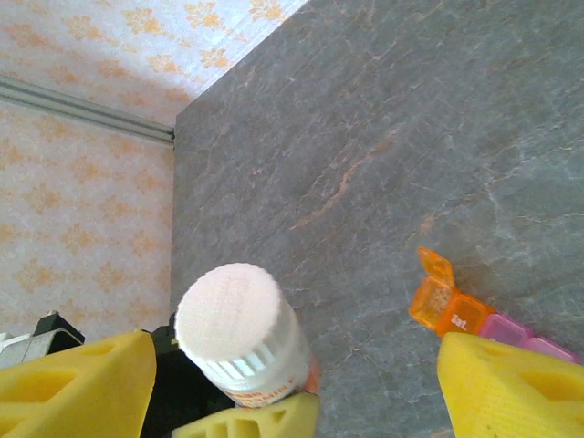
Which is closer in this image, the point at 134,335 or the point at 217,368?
the point at 134,335

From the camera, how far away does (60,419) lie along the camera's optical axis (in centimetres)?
5.8

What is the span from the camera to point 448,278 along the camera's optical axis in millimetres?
276

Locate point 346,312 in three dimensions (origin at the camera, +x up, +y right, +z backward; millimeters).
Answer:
(-105, 55, -386)

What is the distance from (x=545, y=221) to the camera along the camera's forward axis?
0.264 m

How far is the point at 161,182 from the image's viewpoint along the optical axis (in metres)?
0.825

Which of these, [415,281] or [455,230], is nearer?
[455,230]

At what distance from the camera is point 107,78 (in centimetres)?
65.3

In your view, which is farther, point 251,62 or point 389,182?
point 251,62

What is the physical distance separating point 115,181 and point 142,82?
0.218 meters

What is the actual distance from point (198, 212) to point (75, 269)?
26.2 cm

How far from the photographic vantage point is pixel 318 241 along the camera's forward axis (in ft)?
1.412

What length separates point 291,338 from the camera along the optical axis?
13.6 cm

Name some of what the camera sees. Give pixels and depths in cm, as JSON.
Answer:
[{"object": "cap", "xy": [227, 315], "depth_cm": 12.8}]

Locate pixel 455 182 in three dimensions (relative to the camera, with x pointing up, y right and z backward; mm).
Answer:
(29, 143, -317)

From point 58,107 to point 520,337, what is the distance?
32.05 inches

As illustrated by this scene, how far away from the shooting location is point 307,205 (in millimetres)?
451

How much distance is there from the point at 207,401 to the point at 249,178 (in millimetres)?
381
